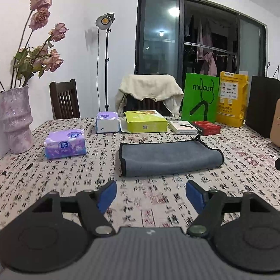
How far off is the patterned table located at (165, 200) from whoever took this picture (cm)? 32.1 centimeters
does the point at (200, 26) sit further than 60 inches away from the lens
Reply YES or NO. YES
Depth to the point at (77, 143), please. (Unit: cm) 47.3 centimeters
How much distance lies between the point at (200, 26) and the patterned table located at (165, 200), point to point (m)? 3.729 meters
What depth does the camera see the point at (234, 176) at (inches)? 15.2 inches
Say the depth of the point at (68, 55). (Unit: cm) 113.6 centimeters
